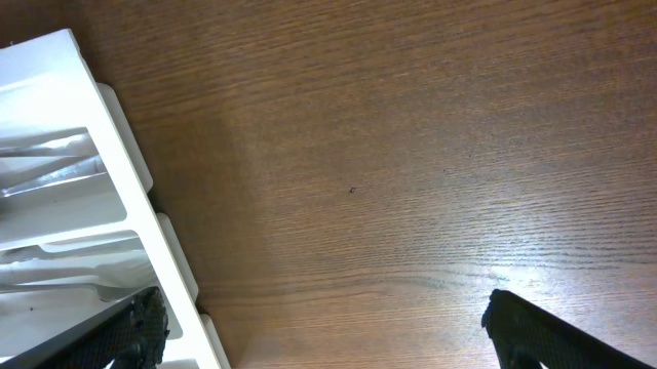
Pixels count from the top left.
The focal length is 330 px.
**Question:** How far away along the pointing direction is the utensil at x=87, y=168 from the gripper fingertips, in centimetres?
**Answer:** 16.7 centimetres

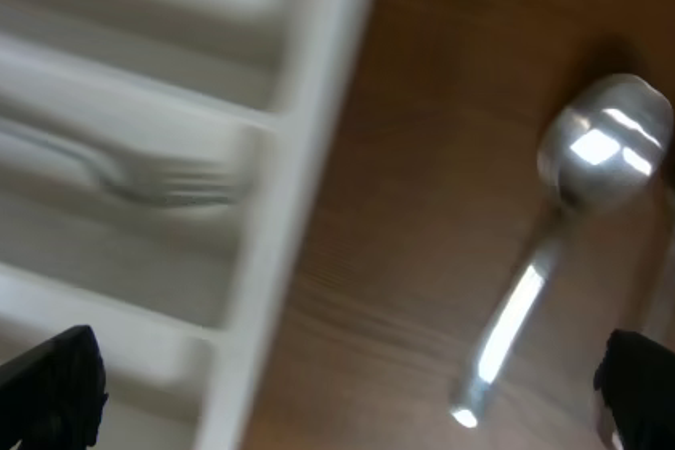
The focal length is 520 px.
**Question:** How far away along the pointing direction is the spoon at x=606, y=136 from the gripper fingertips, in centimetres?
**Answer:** 14.5 centimetres

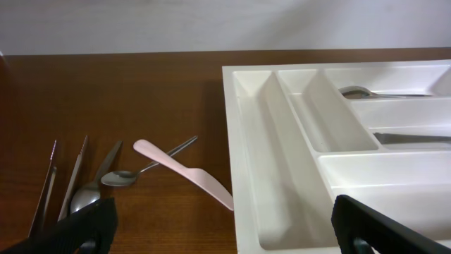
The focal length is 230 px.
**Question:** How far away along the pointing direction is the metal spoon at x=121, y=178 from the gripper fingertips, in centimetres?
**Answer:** 15.2 centimetres

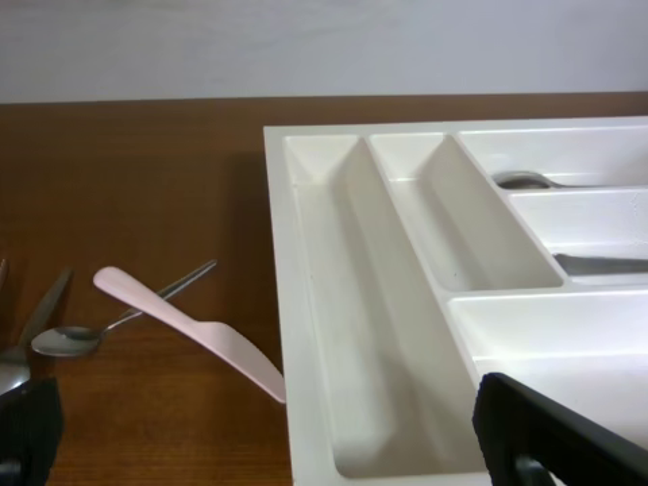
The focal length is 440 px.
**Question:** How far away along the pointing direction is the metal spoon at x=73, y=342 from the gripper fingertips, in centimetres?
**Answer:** 15.3 centimetres

